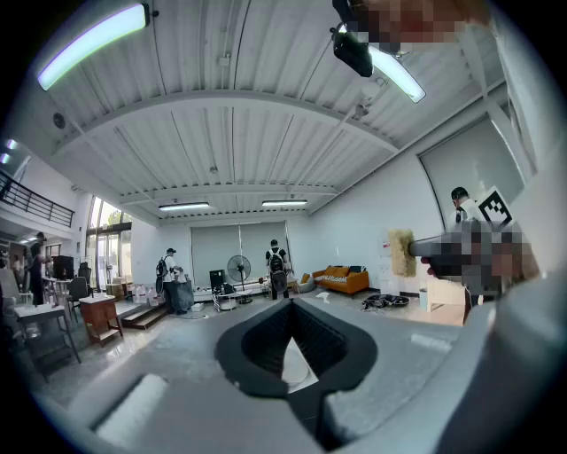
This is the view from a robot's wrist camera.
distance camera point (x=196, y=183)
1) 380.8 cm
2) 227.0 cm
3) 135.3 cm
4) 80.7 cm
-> 2
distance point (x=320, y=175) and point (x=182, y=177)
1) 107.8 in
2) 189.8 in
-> 1
